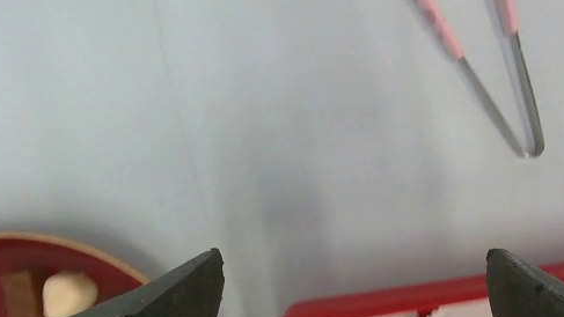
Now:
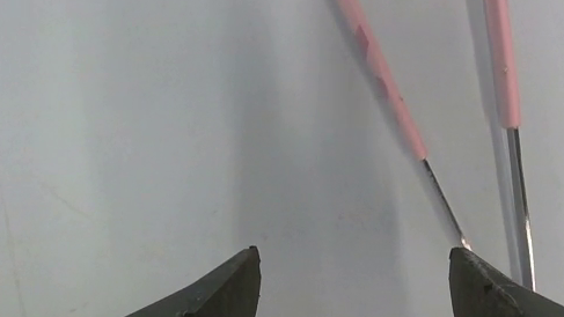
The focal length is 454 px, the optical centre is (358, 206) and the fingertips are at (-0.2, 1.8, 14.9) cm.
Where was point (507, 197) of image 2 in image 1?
[515, 81]
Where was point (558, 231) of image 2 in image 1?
[552, 100]
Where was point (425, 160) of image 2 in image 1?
[463, 57]
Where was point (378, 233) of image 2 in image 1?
[423, 114]
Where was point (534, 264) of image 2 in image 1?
[539, 123]
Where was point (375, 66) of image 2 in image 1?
[426, 2]
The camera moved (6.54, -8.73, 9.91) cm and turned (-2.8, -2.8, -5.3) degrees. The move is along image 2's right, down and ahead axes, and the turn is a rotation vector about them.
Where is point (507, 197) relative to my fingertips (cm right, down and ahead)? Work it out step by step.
Same point in image 1: (515, 81)
Lens distortion: small
Corrected for the turn = (515, 81) rotated by (2.8, 2.8, 5.3) degrees = (555, 71)
Parallax in y = 71 - 197 = -126 px
Pixels from centre = 71 - 206 = -135 px
Depth = (focal length * move down - pixels from centre * move ahead) / parallax = (454 * (-8.73) - (-135) * 9.91) / (-126) = (-3963.42 - (-1337.85)) / (-126) = -2625.57 / (-126) = 20.8 cm
Right of the camera = (x - centre x) * depth / focal length = (507 - 358) * 20.8 / 454 = 6.8 cm
Down from the camera = (y - centre y) * depth / focal length = (197 - 206) * 20.8 / 454 = -0.4 cm
Offset = (right, down, depth) - fingertips = (6.8, -0.4, 20.8) - (-0.2, 1.8, 14.9) = (7.0, -2.2, 5.9) cm
Between the fingers? no
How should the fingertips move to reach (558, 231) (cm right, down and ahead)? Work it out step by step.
Same point in image 1: (552, 100)
Lens distortion: small
Corrected for the turn = (552, 100) rotated by (2.8, 2.8, 5.3) degrees = (592, 94)
Parallax in y = 94 - 231 = -137 px
Pixels from centre = 94 - 206 = -112 px
Depth = (focal length * move down - pixels from centre * move ahead) / parallax = (454 * (-8.73) - (-112) * 9.91) / (-137) = (-3963.42 - (-1109.92)) / (-137) = -2853.5 / (-137) = 20.8 cm
Right of the camera = (x - centre x) * depth / focal length = (558 - 358) * 20.8 / 454 = 9.2 cm
Down from the camera = (y - centre y) * depth / focal length = (231 - 206) * 20.8 / 454 = 1.1 cm
Offset = (right, down, depth) - fingertips = (9.2, 1.1, 20.8) - (-0.2, 1.8, 14.9) = (9.4, -0.7, 5.9) cm
Between the fingers? no
